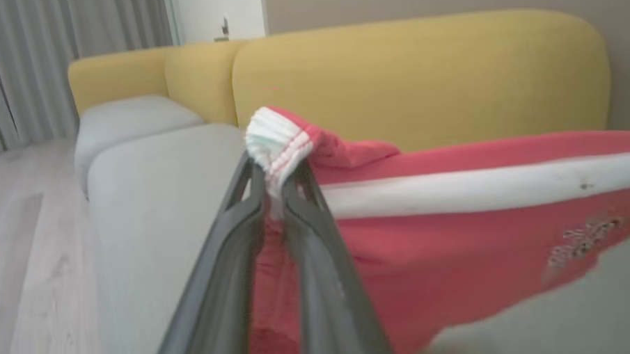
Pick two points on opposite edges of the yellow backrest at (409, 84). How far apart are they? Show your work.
Real size ≈ 110.7 cm
Opposite edges: (235, 102), (609, 65)
Apparent size = sqrt((609 - 235)^2 + (102 - 65)^2) = 376 px
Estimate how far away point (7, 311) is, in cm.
96.1
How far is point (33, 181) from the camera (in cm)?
200.0
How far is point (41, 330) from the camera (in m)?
0.884
